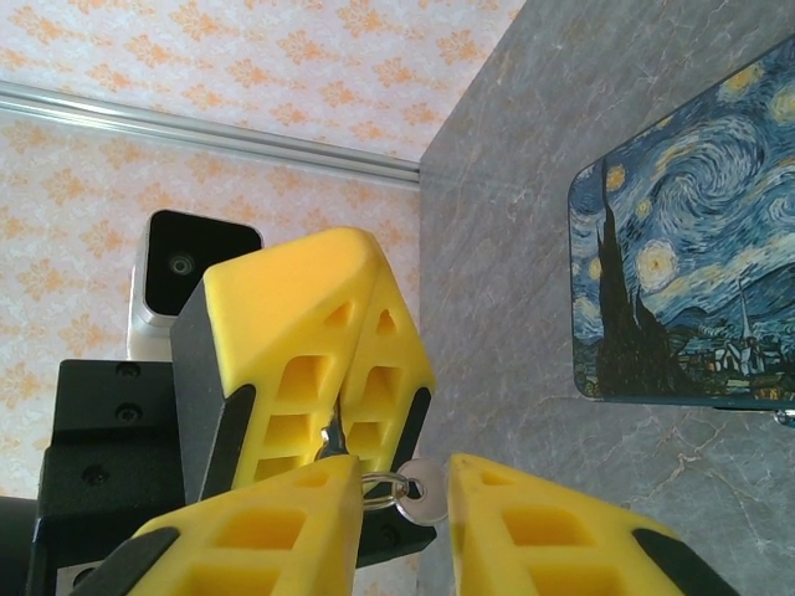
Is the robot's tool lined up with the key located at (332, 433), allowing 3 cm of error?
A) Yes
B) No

A)

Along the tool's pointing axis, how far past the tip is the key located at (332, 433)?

1 cm

